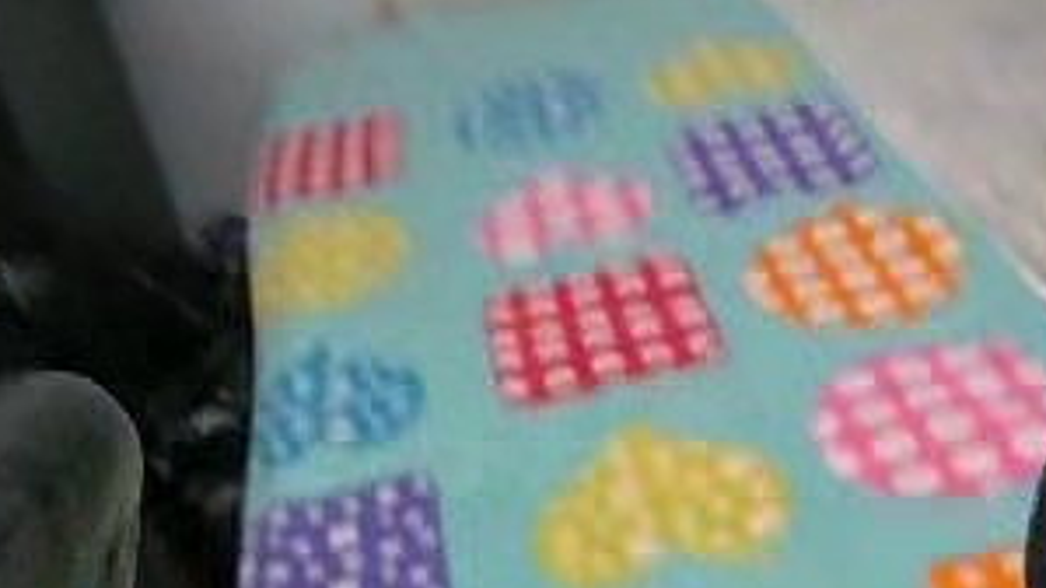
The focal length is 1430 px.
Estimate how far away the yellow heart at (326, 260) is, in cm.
99.4
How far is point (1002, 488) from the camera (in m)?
0.649
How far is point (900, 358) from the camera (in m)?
0.750
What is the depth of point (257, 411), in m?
0.849
